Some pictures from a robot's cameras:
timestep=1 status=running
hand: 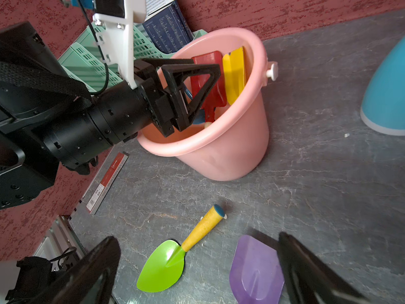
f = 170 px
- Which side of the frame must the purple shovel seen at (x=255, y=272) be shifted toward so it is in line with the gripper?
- Left.
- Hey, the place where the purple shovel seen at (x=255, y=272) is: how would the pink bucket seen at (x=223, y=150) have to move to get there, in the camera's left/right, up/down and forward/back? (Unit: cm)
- Right 5.1 cm, down 17.1 cm and forward 1.9 cm.
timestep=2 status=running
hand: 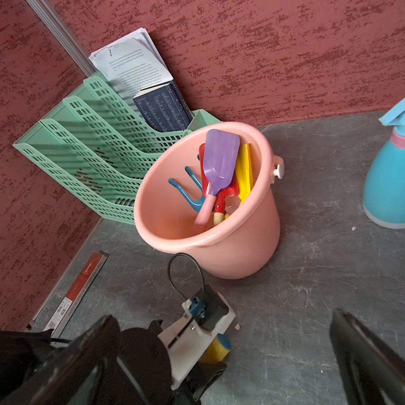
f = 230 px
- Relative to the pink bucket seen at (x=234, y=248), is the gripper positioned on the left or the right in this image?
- Left.
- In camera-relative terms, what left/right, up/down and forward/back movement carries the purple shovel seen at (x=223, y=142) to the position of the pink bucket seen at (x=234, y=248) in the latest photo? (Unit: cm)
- Right 1.4 cm, down 14.4 cm and back 7.8 cm.
